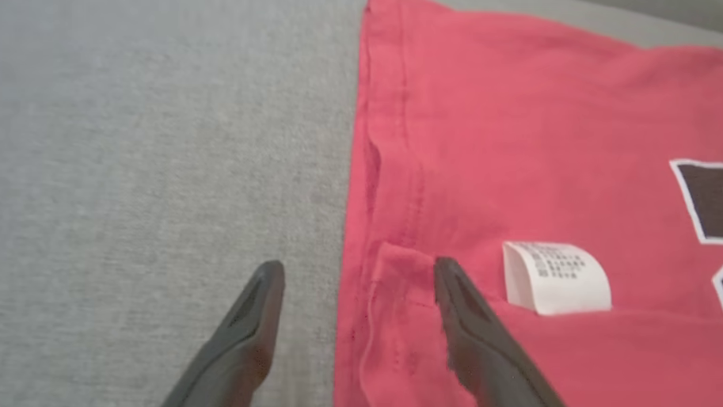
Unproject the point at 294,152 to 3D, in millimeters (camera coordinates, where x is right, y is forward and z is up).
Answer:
(-26, 156, 20)

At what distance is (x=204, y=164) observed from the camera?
148 mm

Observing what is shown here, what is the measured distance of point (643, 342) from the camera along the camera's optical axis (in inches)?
4.42

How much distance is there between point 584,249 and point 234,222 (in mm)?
127

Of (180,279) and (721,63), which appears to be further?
(721,63)

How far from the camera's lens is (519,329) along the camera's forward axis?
111mm

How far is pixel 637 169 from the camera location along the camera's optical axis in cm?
17.2

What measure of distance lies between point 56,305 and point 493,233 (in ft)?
0.476

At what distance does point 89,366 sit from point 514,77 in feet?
0.692

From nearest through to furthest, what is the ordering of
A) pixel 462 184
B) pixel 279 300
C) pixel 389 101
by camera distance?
1. pixel 279 300
2. pixel 462 184
3. pixel 389 101

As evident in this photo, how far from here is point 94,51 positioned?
7.08 inches

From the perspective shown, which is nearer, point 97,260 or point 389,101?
point 97,260

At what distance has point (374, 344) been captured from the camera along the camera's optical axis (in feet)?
0.337

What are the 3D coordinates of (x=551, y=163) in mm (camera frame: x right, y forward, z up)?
(80, 165, 17)

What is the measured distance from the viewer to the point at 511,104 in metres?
0.184

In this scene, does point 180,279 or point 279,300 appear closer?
point 279,300

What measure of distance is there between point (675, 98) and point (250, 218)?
22.8 cm

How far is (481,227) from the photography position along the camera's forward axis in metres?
0.139

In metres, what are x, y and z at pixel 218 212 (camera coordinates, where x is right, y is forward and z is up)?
(-0.050, 0.137, -0.003)

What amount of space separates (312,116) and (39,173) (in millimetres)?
105

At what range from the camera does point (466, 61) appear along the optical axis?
7.85 inches

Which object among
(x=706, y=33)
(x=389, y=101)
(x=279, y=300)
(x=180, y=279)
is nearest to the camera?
(x=279, y=300)

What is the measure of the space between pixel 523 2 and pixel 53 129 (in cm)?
27.8
